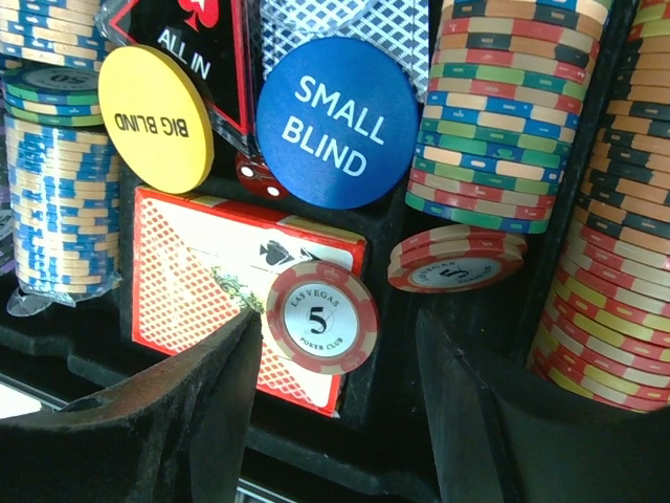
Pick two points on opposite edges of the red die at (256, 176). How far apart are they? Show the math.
Actual span ≈ 1.9 cm
Edges: (239, 153), (272, 198)
Apparent span = √((272 − 239)² + (198 − 153)²) = 56 px
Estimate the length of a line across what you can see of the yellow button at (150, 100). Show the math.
Actual span ≈ 4.6 cm
Edges: (133, 45), (178, 192)
Apparent span = √((178 − 133)² + (192 − 45)²) = 154 px
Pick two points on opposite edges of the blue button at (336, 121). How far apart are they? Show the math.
Actual span ≈ 4.7 cm
Edges: (324, 206), (348, 39)
Apparent span = √((348 − 324)² + (206 − 39)²) = 169 px
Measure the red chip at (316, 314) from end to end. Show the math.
Actual span ≈ 4.0 cm
Edges: (268, 297), (376, 337)
Apparent span = √((376 − 268)² + (337 − 297)²) = 115 px
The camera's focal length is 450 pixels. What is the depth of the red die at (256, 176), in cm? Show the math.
Distance from the camera = focal length × actual span / apparent span = 450 × 1.9 / 56 = 15.3 cm
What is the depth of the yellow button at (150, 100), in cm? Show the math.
Distance from the camera = focal length × actual span / apparent span = 450 × 4.6 / 154 = 13.4 cm
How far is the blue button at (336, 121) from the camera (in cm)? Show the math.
Distance from the camera = focal length × actual span / apparent span = 450 × 4.7 / 169 = 12.5 cm
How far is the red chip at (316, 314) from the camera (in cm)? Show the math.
Distance from the camera = focal length × actual span / apparent span = 450 × 4.0 / 115 = 15.7 cm
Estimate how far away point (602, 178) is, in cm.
10.8
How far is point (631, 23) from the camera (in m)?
0.105
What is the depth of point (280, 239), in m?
0.150
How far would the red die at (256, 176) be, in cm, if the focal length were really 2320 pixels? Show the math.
Distance from the camera = focal length × actual span / apparent span = 2320 × 1.9 / 56 = 78.7 cm
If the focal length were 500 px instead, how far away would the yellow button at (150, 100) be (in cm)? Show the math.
Distance from the camera = focal length × actual span / apparent span = 500 × 4.6 / 154 = 14.9 cm
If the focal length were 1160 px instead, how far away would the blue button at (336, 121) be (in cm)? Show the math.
Distance from the camera = focal length × actual span / apparent span = 1160 × 4.7 / 169 = 32.3 cm
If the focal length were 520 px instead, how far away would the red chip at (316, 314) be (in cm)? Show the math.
Distance from the camera = focal length × actual span / apparent span = 520 × 4.0 / 115 = 18.1 cm
